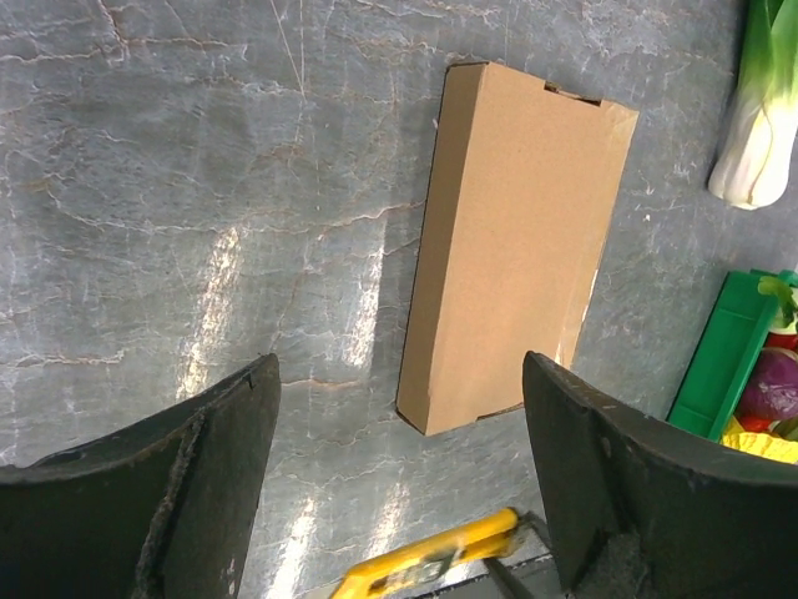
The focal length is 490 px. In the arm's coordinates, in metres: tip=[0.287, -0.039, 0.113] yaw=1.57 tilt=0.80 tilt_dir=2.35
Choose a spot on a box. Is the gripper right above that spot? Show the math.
Box: pixel (530, 155)
Going straight down, the gripper lands at: (268, 281)
Offset right in the image ≈ 0.137 m
Offset up in the image ≈ 0.054 m
Image right, in the arm's axes = (cos(yaw), sin(yaw)) = (cos(1.57), sin(1.57)) = (0.001, 1.000)
Image up, in the arm's axes = (-sin(yaw), cos(yaw)) = (-1.000, 0.001)
Move = offset right × image right + offset up × image up = 0.137 × (0.001, 1.000) + 0.054 × (-1.000, 0.001) = (-0.054, 0.137) m
Goal = tip + move = (0.287, -0.039) + (-0.054, 0.137) = (0.233, 0.098) m
Distance to move = √((-0.054)² + 0.137²) = 0.147 m
Lined up (within 0.02 m)? 0.147 ≥ 0.02, so no
